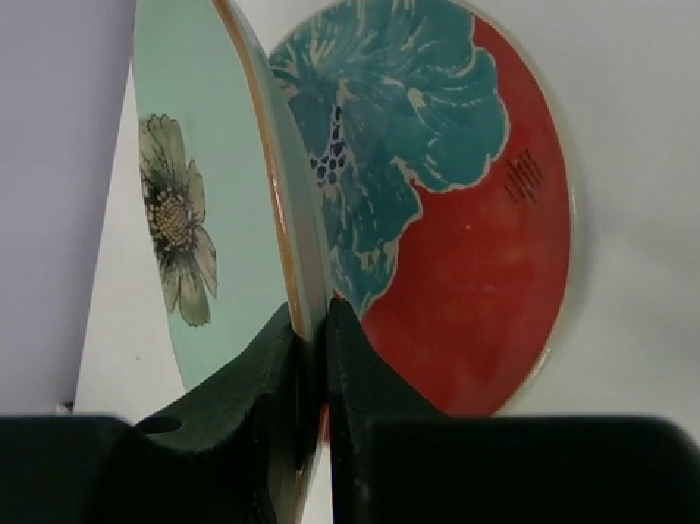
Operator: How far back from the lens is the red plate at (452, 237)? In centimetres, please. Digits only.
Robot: 23.9
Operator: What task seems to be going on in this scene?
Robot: A pale green plate with a flower on it is being held and moved, either picked up or put down.
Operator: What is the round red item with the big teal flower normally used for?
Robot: It is normally used for serving or holding food.
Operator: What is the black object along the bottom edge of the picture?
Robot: It is a gripper with two black fingers.
